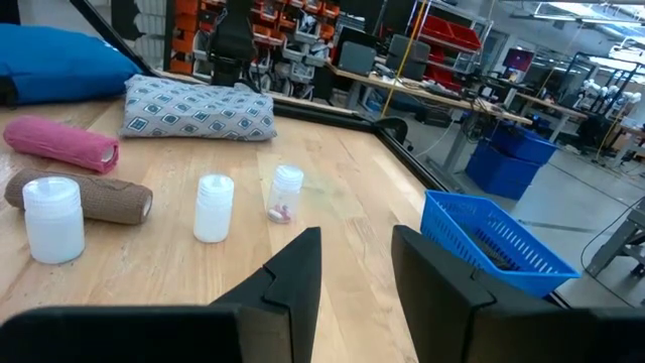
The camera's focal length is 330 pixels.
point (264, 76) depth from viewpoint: 2.5 metres
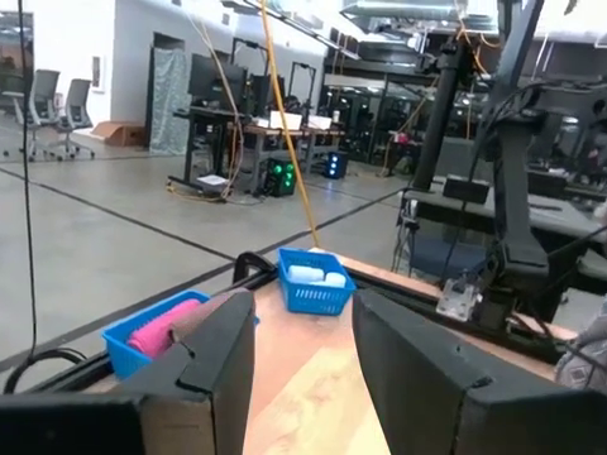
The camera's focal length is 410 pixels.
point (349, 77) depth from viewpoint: 5.7 metres
